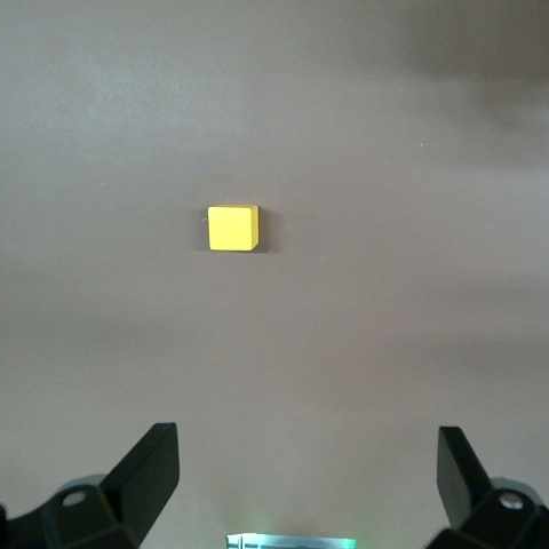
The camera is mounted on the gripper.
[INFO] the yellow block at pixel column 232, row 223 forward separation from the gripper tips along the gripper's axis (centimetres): 35.5
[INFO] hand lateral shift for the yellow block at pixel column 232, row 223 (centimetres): left 11.0
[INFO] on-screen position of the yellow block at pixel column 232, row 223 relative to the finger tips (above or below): above
